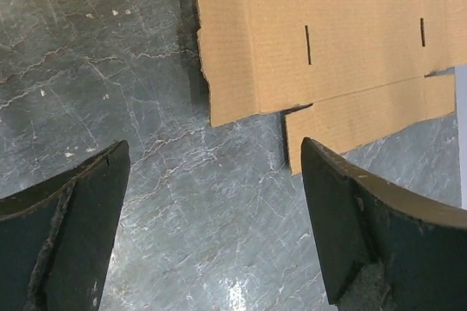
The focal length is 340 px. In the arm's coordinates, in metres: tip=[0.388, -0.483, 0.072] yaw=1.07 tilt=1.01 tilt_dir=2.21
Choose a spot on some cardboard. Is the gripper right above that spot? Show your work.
Cardboard: at (340, 36)
Spot straight below the gripper: (159, 140)
Gap right in the picture ≈ 0.159 m
Gap up in the picture ≈ 0.078 m
Picture right, in the arm's axes = (cos(yaw), sin(yaw)) = (cos(1.07), sin(1.07)) = (0.480, 0.877)
Picture up, in the arm's axes = (-sin(yaw), cos(yaw)) = (-0.877, 0.480)
Move = gap right × picture right + gap up × picture up = 0.159 × (0.480, 0.877) + 0.078 × (-0.877, 0.480) = (0.008, 0.177) m
Goal = tip + move = (0.388, -0.483) + (0.008, 0.177) = (0.396, -0.306) m
Distance to move = √(0.008² + 0.177²) = 0.177 m
Lined up (within 0.02 m)? 0.177 ≥ 0.02, so no
